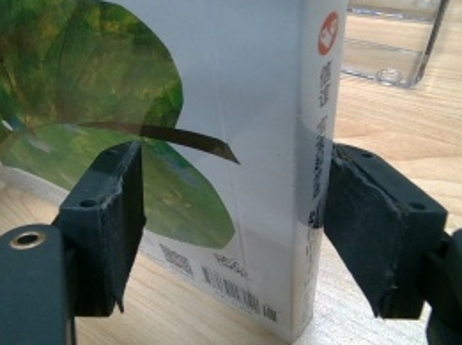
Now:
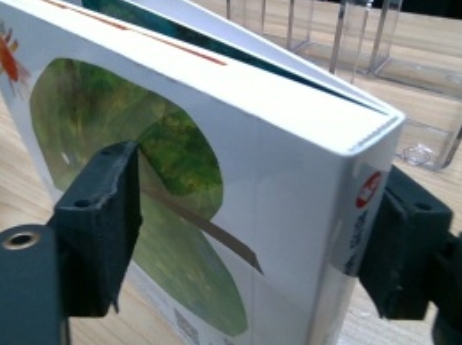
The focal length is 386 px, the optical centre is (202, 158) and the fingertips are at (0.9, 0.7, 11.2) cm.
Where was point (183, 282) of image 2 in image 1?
[162, 210]
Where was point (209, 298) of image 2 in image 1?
[191, 216]
